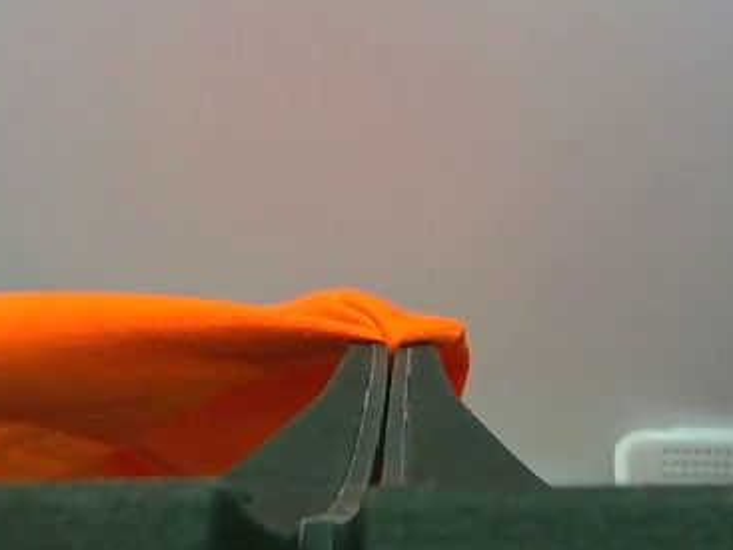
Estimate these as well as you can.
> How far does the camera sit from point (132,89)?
Approx. 735 millimetres
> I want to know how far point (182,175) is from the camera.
Approx. 775 millimetres
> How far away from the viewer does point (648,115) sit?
Approx. 630 millimetres
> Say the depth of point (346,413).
Approx. 101 millimetres
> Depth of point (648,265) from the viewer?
Approx. 705 millimetres
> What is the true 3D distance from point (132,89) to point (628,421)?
Approx. 592 millimetres
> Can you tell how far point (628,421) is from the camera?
Approx. 808 millimetres
